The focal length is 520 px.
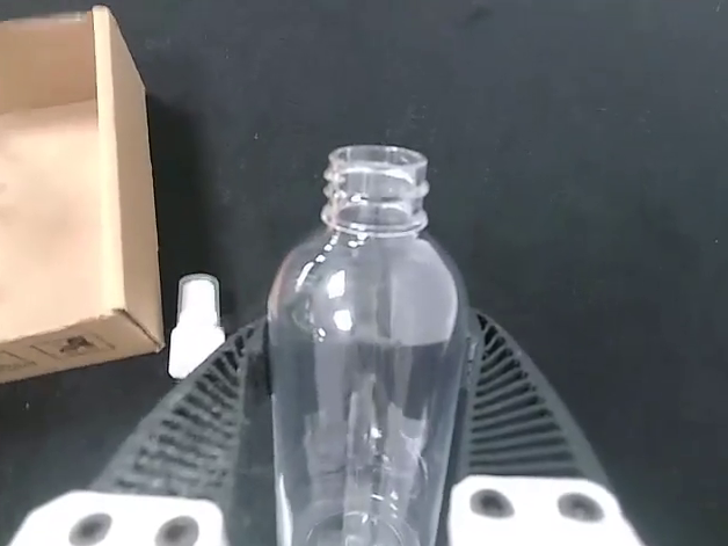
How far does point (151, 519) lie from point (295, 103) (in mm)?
249

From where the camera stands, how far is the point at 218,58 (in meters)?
0.310

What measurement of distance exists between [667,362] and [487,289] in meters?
0.083

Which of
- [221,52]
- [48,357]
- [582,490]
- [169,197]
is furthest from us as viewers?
[221,52]

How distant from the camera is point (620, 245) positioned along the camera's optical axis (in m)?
0.261

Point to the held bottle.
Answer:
[365, 375]

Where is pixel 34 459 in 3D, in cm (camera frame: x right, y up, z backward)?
(-13.7, -7.7, -21.8)

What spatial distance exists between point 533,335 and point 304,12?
23.9 cm

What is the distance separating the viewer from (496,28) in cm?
32.3

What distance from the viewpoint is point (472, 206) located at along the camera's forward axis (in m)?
0.270

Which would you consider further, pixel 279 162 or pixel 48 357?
pixel 279 162

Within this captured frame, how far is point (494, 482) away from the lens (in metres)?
0.094

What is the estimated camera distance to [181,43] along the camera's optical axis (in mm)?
315

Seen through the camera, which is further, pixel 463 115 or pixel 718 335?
pixel 463 115

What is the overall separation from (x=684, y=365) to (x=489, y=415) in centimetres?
16.7

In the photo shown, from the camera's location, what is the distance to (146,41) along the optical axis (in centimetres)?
31.5

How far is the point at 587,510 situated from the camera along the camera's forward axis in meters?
0.091

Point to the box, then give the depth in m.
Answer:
(122, 225), 0.209 m

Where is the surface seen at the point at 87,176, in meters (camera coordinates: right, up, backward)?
(-0.146, 0.051, -0.276)
